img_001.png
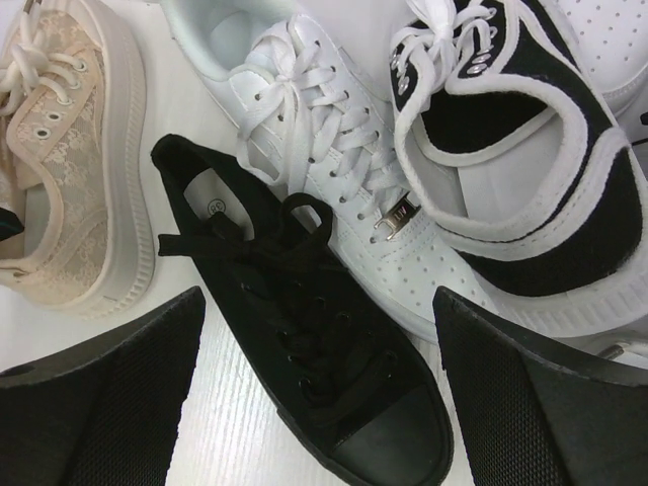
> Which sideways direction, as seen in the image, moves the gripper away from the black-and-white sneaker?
left
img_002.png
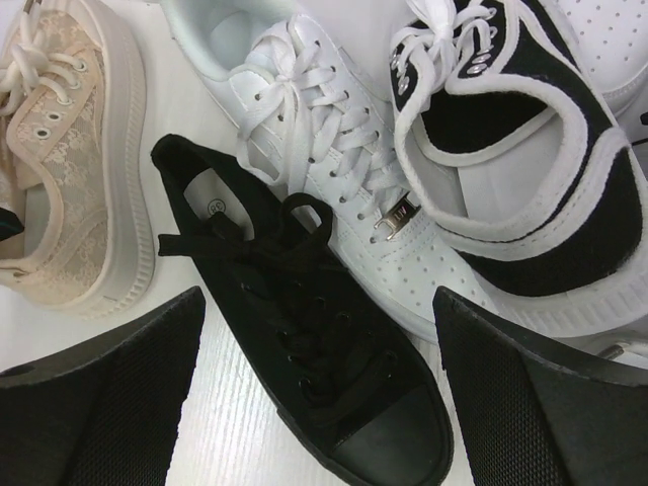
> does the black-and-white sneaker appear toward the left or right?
right
